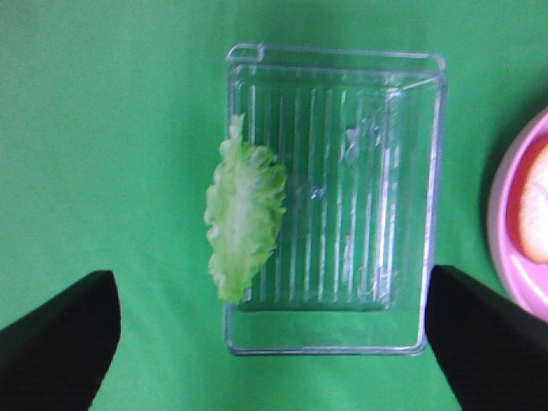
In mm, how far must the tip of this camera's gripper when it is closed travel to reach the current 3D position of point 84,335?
49

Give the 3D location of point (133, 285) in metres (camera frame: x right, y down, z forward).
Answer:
(-0.101, 0.071, 0.307)

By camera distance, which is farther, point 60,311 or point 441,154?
point 441,154

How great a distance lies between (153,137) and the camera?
0.295 metres

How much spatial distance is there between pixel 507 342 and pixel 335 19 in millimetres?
258

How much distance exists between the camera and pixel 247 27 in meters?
0.292

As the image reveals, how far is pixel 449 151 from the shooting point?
0.317 meters

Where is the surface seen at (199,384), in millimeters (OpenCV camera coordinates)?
(-56, 150, 323)

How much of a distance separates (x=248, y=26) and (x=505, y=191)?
211 mm

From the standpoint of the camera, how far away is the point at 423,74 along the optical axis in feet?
1.007

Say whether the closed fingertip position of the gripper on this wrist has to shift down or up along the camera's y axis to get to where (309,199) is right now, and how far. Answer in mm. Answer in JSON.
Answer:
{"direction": "up", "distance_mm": 23}

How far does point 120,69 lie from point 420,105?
0.213 meters

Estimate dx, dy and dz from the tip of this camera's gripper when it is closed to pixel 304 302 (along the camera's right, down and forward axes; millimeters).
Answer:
(24, 56, 201)

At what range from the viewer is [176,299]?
12.28 inches

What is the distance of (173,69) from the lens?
0.953 ft

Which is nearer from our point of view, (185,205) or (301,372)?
(185,205)

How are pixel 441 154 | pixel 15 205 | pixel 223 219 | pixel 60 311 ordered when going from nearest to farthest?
pixel 60 311
pixel 223 219
pixel 15 205
pixel 441 154

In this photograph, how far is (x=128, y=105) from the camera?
29.0 cm

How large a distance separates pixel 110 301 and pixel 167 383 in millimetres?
240

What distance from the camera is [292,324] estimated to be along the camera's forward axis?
0.323 meters

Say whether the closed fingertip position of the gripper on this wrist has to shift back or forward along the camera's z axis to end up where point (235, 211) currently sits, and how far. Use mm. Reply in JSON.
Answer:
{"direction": "forward", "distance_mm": 141}

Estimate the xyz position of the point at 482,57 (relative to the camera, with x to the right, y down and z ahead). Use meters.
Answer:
(0.153, -0.094, 0.310)

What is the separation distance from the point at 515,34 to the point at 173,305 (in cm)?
31.9

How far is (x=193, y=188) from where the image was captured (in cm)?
30.2

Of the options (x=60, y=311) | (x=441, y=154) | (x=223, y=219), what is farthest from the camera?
(x=441, y=154)

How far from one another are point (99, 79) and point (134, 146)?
0.050m
